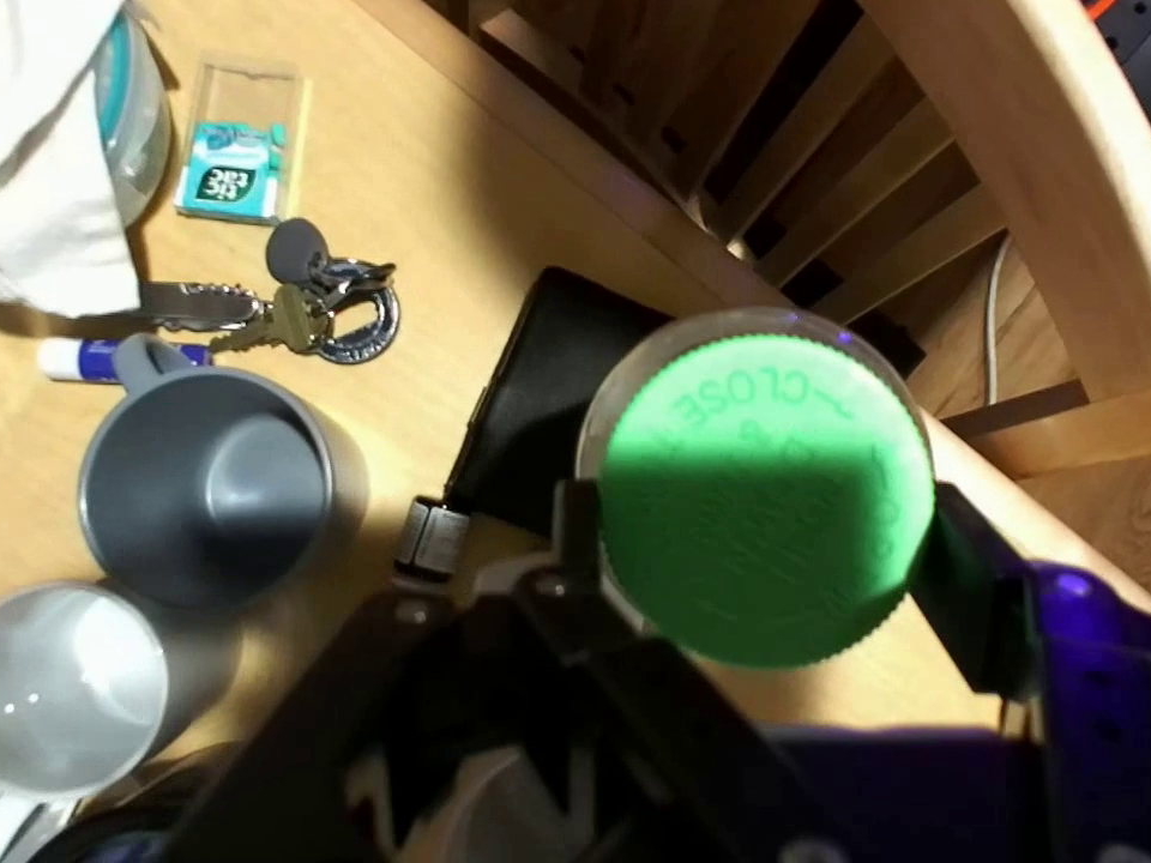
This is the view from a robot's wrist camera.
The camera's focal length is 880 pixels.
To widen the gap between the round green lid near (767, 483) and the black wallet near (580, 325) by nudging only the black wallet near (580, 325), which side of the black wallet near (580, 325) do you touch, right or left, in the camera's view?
right

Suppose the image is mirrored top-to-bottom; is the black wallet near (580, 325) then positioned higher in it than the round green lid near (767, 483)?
no

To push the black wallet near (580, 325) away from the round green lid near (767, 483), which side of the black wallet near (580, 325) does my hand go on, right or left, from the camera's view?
right

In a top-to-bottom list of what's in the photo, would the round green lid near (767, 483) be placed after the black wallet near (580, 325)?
yes

